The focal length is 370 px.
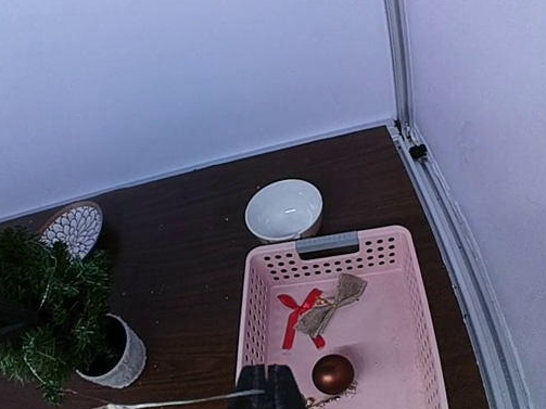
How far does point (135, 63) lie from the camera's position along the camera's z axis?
2.062 feet

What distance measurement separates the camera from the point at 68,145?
753 millimetres

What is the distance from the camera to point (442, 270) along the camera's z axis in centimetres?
46.9

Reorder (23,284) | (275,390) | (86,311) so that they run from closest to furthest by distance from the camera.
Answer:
(275,390) < (23,284) < (86,311)

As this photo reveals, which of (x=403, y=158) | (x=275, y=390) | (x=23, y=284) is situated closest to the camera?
(x=275, y=390)

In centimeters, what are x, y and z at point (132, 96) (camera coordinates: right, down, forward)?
(-28.0, -21.6, 67.9)

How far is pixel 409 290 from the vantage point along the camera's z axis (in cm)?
44.3

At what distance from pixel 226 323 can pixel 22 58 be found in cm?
64.9

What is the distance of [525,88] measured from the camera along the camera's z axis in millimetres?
279

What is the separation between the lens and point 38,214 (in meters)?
0.853

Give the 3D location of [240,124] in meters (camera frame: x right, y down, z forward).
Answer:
(-0.067, -0.164, 0.742)

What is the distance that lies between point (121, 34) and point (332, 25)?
0.385 meters

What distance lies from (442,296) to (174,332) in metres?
0.384

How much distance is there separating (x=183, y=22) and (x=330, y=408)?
633 mm

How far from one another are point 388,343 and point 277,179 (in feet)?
1.208

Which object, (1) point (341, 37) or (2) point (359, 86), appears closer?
(1) point (341, 37)

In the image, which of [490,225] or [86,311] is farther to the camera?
[490,225]

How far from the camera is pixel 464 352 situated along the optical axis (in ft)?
1.268

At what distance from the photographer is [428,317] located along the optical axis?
35.2 centimetres

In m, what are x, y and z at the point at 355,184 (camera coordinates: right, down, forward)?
(0.142, -0.033, 0.623)

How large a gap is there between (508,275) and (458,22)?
32.2 cm

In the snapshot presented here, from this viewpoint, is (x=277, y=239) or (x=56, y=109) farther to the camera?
(x=56, y=109)

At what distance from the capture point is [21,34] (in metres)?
0.550
